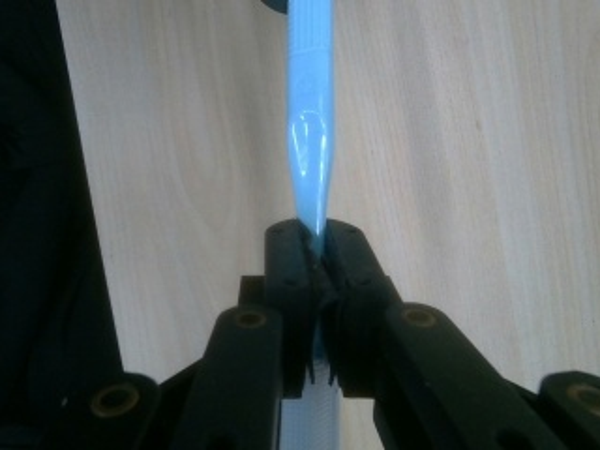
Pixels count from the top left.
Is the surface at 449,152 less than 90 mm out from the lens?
nope
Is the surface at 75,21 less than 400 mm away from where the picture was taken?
yep
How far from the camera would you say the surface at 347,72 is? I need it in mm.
around 189 mm
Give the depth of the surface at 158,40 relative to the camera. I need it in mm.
around 190 mm
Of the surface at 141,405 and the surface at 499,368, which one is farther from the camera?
the surface at 499,368
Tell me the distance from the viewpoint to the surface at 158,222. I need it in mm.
around 199 mm
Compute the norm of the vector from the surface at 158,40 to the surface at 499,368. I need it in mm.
around 226 mm
